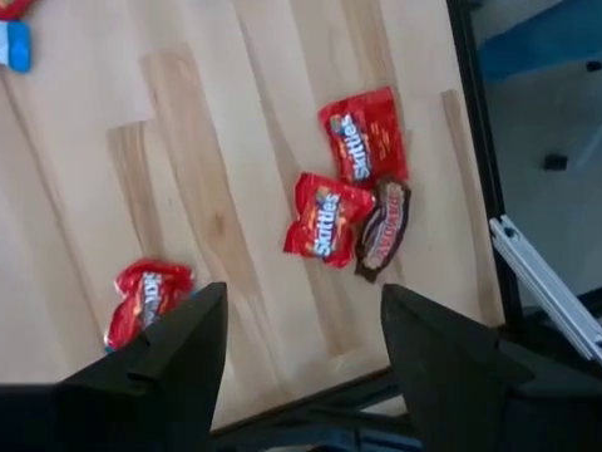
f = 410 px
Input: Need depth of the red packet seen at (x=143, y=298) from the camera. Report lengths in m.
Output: approximately 0.310 m
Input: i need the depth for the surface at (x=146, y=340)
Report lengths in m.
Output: approximately 0.069 m
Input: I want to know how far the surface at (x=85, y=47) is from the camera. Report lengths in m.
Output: approximately 0.303 m
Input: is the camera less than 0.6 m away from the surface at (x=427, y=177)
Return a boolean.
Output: true
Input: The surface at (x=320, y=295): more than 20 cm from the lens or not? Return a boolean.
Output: true
